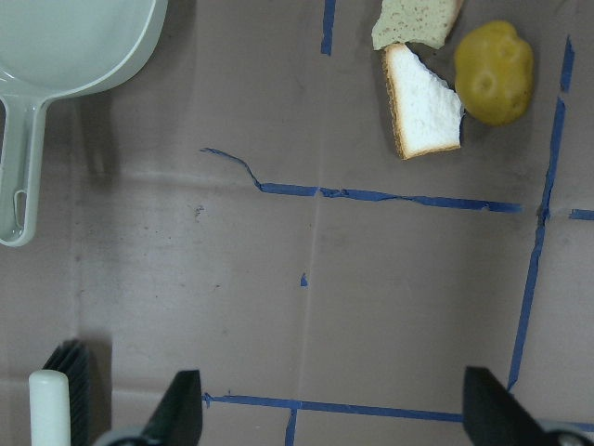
End effector frame, image vertical: up or down toward the tan bread chunk @ (406, 20)?
Direction: up.
End effector frame, image vertical: up or down toward the pale green dustpan @ (65, 48)?
Direction: up.
End effector frame, image vertical: up or down toward the brush handle @ (48, 385)?
Direction: down.
